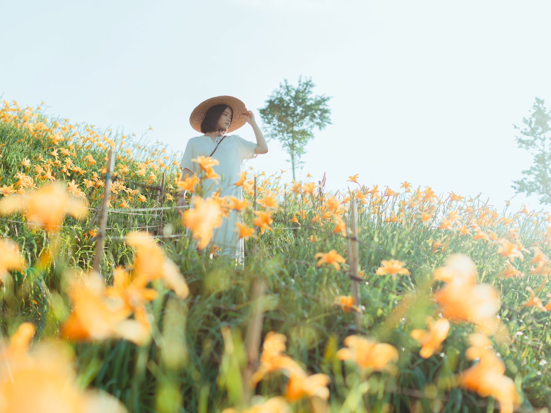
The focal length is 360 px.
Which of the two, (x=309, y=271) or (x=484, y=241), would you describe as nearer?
(x=309, y=271)

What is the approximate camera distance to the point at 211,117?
3401 millimetres

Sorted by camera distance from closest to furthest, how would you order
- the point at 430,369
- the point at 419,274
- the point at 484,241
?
the point at 430,369 → the point at 419,274 → the point at 484,241

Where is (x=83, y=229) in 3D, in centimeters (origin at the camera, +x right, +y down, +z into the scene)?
(-171, 20, 322)

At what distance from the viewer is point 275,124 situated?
48.2 feet

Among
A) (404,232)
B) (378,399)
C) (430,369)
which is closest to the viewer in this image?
(378,399)

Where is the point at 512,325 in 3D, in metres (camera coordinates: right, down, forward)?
(1.36, 0.68, 2.08)

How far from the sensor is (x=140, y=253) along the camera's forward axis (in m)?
1.12

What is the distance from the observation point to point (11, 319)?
2.03 m

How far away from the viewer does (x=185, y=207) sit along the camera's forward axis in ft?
8.46

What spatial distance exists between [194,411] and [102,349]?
42cm

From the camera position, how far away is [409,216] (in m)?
3.80

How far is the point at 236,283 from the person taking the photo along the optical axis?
180cm

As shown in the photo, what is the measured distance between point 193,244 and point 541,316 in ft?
8.94

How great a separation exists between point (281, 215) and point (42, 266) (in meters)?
2.48

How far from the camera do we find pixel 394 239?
9.87 ft

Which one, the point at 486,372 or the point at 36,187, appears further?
the point at 36,187

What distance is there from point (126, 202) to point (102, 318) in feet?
11.1

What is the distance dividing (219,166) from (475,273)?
6.82 ft

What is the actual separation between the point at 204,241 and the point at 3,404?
86 centimetres

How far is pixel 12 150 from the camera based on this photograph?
419 centimetres

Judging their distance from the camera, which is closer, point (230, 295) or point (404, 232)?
point (230, 295)

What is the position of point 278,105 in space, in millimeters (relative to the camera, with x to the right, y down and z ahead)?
(114, -4045, 14524)
